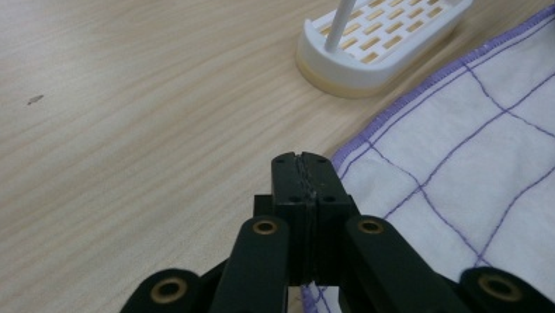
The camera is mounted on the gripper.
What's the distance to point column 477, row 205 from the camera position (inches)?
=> Its depth is about 6.6 inches.
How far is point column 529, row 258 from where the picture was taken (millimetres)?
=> The camera is 154 millimetres from point column 529, row 258.
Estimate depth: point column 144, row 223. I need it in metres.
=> Approximately 0.139 metres.
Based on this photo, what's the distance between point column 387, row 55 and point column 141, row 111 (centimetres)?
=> Roughly 15.4 centimetres in a straight line.
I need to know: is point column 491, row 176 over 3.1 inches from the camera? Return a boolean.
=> True
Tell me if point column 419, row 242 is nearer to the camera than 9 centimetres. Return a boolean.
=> False
